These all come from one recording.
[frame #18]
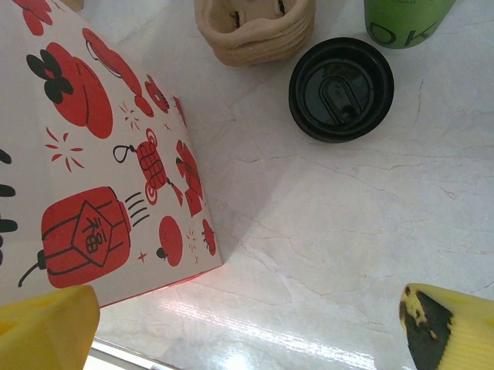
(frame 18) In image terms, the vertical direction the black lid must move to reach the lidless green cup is up.
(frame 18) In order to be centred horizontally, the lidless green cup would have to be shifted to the left.
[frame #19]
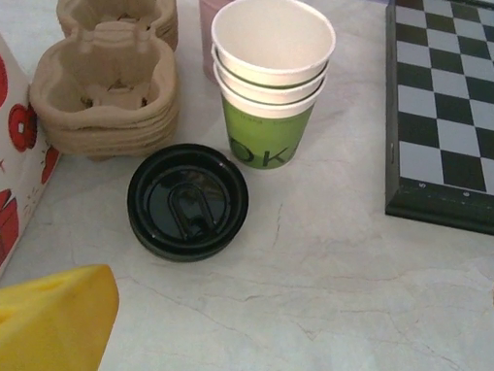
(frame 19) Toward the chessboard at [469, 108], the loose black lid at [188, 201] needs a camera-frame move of 27.0 cm to the right, 8.2 cm up and 9.6 cm forward.
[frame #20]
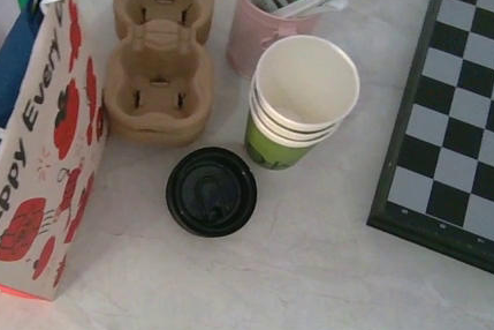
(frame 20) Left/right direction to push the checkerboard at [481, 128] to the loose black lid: left.
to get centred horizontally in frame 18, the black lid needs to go left.
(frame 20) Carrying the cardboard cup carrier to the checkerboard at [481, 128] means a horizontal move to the right in the frame.
